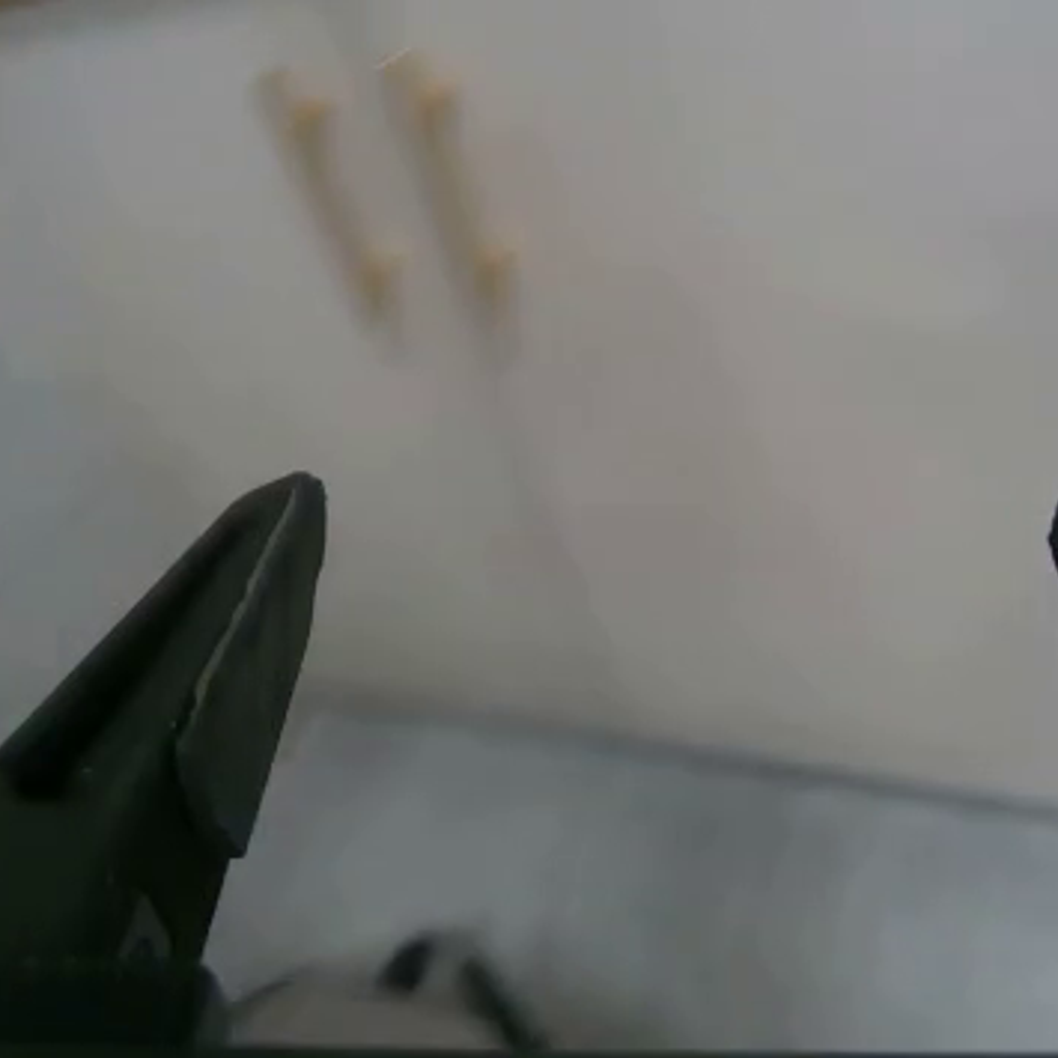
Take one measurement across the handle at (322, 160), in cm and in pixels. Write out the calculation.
Actual size: about 14.5 cm
Endpoints: (281, 69), (389, 305)
Size in pixels = sqrt((389 - 281)^2 + (305 - 69)^2) = 260 px
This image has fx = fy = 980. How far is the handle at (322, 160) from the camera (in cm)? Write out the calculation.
Depth = focal length * actual size / size in pixels = 980 * 14.5 / 260 = 54.7 cm
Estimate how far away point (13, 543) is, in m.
0.819
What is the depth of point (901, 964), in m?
0.752
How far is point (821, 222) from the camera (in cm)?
50.2
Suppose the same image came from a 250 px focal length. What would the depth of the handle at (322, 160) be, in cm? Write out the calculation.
Depth = focal length * actual size / size in pixels = 250 * 14.5 / 260 = 13.9 cm
